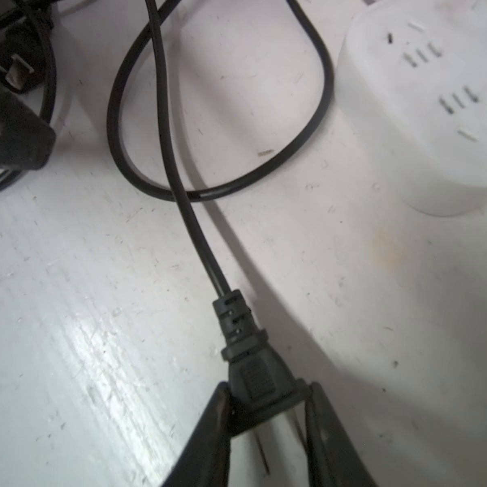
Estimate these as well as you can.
Q: How far away along the pointing direction is the power strip from the gripper fingertips?
1) 106 millimeters
2) 51 millimeters
A: 2)
Q: How far laterally do the gripper fingers have to travel to be aligned with the power strip?
1) left by 72 millimeters
2) right by 72 millimeters
A: 2)
Q: which way in the cam pic up or down so the jaws face the power strip
1) up
2) down
A: 1)
Q: What's the distance from the claw tips to the black plug near (x=267, y=391)?
A: 12 millimeters.
